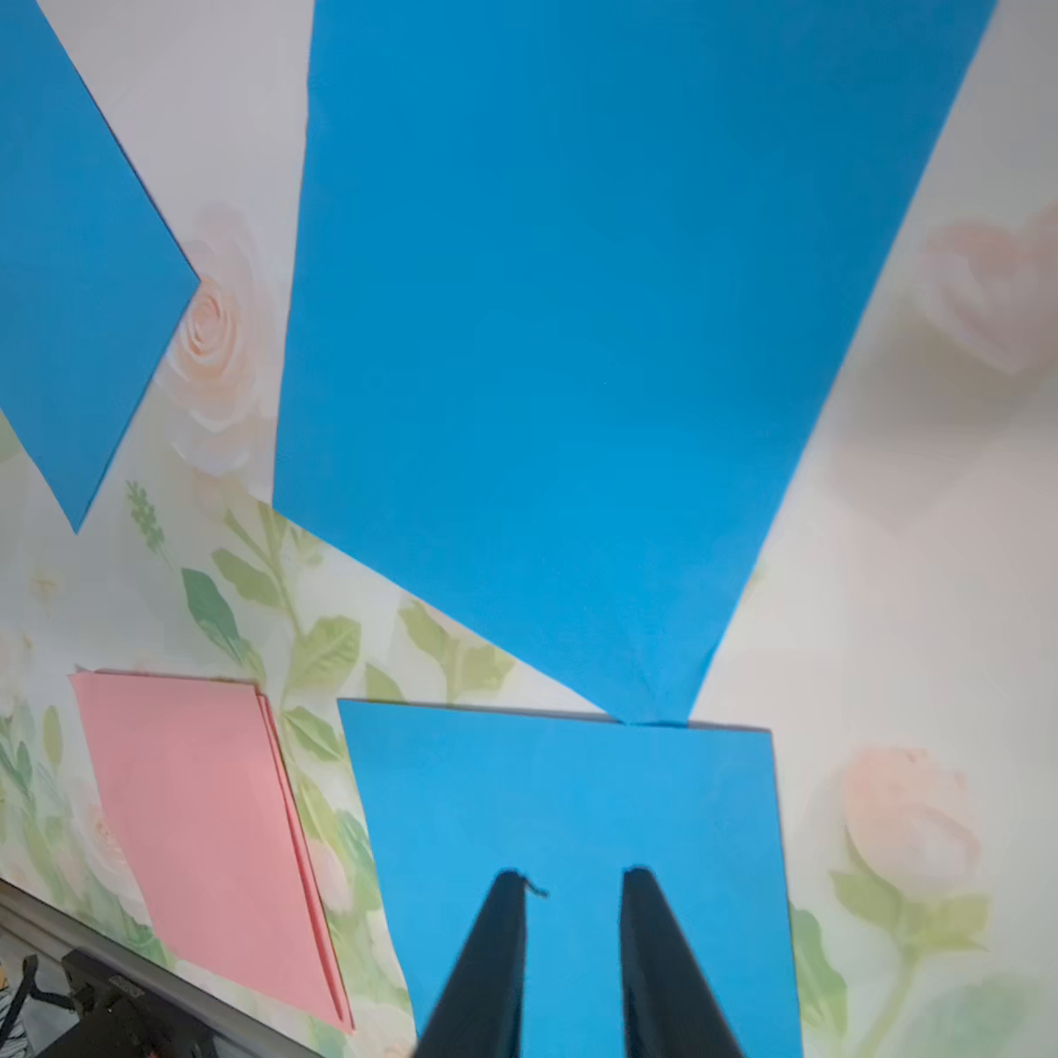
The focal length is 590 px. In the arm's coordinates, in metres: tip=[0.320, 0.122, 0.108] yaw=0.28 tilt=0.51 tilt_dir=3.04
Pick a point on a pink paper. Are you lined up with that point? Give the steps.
Pink paper: pixel (196, 795)
Going straight down, the gripper lands at: (729, 645)
Gap right in the picture: about -0.296 m
Gap up in the picture: about -0.148 m
Picture right, in the arm's axes = (cos(yaw), sin(yaw)) = (cos(0.28), sin(0.28)) = (0.961, 0.276)
Picture up, in the arm's axes = (-sin(yaw), cos(yaw)) = (-0.276, 0.961)
Move = gap right * picture right + gap up * picture up = -0.296 * (0.961, 0.276) + (-0.148) * (-0.276, 0.961) = (-0.244, -0.224) m
Target = tip + move = (0.320, 0.122) + (-0.244, -0.224) = (0.076, -0.102) m
Distance to move = sqrt((-0.244)^2 + (-0.224)^2) = 0.331 m
Lined up (within 0.02 m)? 0.331 >= 0.02, so no
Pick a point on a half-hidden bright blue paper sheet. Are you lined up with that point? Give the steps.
Half-hidden bright blue paper sheet: pixel (572, 802)
Going straight down, the gripper lands at: (729, 645)
Gap right in the picture: about -0.054 m
Gap up in the picture: about -0.071 m
Picture right, in the arm's axes = (cos(yaw), sin(yaw)) = (cos(0.28), sin(0.28)) = (0.961, 0.276)
Picture up, in the arm's axes = (-sin(yaw), cos(yaw)) = (-0.276, 0.961)
Move = gap right * picture right + gap up * picture up = -0.054 * (0.961, 0.276) + (-0.071) * (-0.276, 0.961) = (-0.032, -0.083) m
Target = tip + move = (0.320, 0.122) + (-0.032, -0.083) = (0.288, 0.039) m
Distance to move = sqrt((-0.032)^2 + (-0.083)^2) = 0.089 m
Lined up (within 0.02 m)? 0.089 >= 0.02, so no
